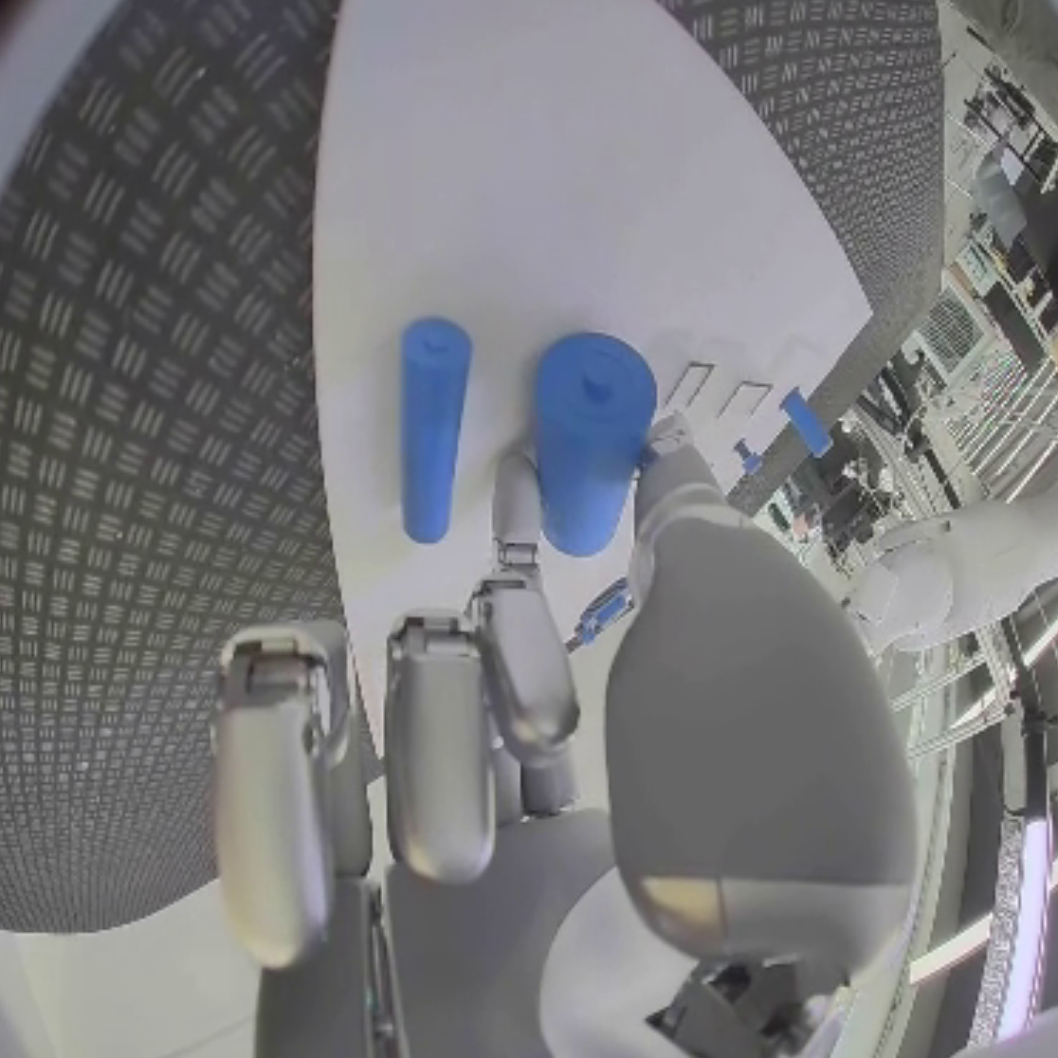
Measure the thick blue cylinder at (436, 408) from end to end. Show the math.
Real size ≈ 5.0 cm
Edges: (436, 319), (436, 541)
Size in the image = 541 - 319 = 222 px
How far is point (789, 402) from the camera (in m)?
0.237
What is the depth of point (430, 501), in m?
0.093
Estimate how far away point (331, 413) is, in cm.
7.3
